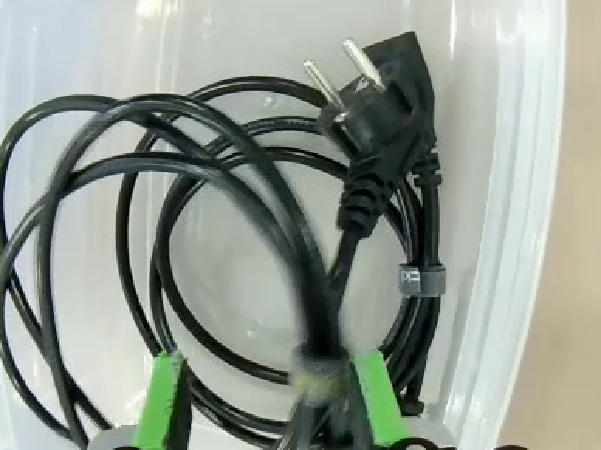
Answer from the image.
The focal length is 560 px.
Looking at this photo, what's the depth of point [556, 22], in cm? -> About 12.8 cm.
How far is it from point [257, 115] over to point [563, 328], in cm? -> About 17.6 cm.
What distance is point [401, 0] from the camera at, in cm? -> About 22.9 cm.
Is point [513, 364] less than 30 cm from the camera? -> Yep.
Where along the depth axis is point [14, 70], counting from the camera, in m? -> About 0.212 m.
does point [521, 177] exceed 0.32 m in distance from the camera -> Nope.
